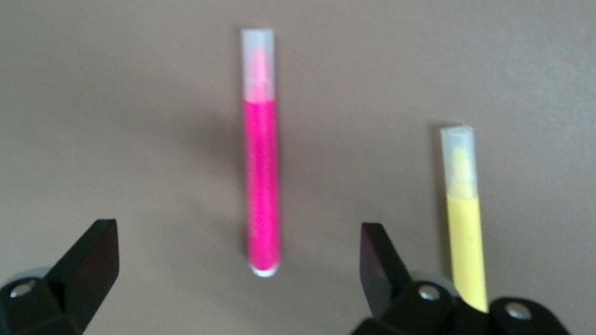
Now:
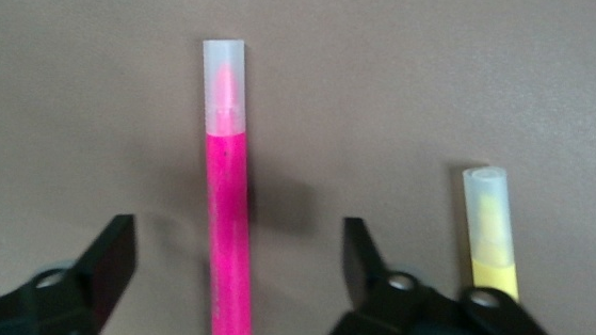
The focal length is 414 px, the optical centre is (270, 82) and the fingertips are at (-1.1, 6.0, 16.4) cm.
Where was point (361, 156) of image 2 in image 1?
[363, 118]
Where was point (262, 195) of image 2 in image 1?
[287, 148]
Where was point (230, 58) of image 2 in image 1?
[263, 44]
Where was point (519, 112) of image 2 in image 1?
[486, 83]
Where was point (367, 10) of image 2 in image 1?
[370, 3]
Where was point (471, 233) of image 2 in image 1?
[446, 175]
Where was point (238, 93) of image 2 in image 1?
[269, 70]
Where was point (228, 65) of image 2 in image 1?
[262, 49]
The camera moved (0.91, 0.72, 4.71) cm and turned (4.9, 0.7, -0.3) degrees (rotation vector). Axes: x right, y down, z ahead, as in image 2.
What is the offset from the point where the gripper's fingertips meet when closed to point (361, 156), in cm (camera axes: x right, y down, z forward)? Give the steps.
Same point in image 1: (363, 118)
Lens distortion: small
Corrected for the turn = (363, 118) rotated by (-4.9, -0.7, 0.3) degrees = (358, 154)
Parallax in x = 358 - 361 = -3 px, too small to triangulate
Depth ~ 16.3 cm
Right of the camera = (x - centre x) * depth / focal length = (361 - 270) * 16.3 / 414 = 3.6 cm
Down from the camera = (y - centre y) * depth / focal length = (156 - 82) * 16.3 / 414 = 2.9 cm
From the fingertips = (right, down, depth) - fingertips = (3.6, 2.9, 16.3) - (-1.1, 6.0, 16.4) = (4.7, -3.1, -0.1) cm
Between the fingers? no
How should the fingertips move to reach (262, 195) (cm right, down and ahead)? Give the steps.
Same point in image 1: (287, 148)
Lens distortion: small
Corrected for the turn = (287, 148) rotated by (-4.9, -0.7, 0.3) degrees = (282, 185)
Parallax in x = 282 - 262 = 20 px
Pixels from centre = 282 - 270 = 12 px
Depth = (focal length * move right - pixels from centre * move ahead) / parallax = (414 * 0.91 - 12 * 4.71) / 20 = (376.74 - 56.52) / 20 = 320.22 / 20 = 16.0 cm
Right of the camera = (x - centre x) * depth / focal length = (262 - 270) * 16.0 / 414 = -0.3 cm
Down from the camera = (y - centre y) * depth / focal length = (195 - 82) * 16.0 / 414 = 4.4 cm
From the fingertips = (right, down, depth) - fingertips = (-0.3, 4.4, 16.0) - (-1.1, 6.0, 16.4) = (0.8, -1.6, -0.4) cm
Between the fingers? maybe
